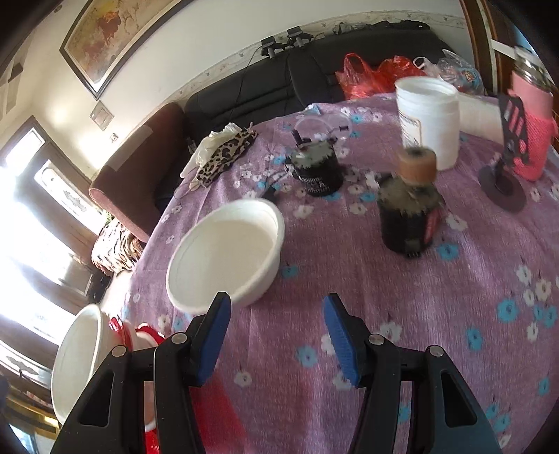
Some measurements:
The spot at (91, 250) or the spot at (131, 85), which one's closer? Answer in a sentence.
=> Looking at the spot at (131, 85) and the spot at (91, 250), what sits nearer the lens is the spot at (131, 85).
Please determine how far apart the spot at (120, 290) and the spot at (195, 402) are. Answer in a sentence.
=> Between the spot at (120, 290) and the spot at (195, 402), the distance is 233.3 cm.
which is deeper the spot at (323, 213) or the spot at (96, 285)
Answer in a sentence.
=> Depth comparison of the spot at (323, 213) and the spot at (96, 285): the farther is the spot at (96, 285).
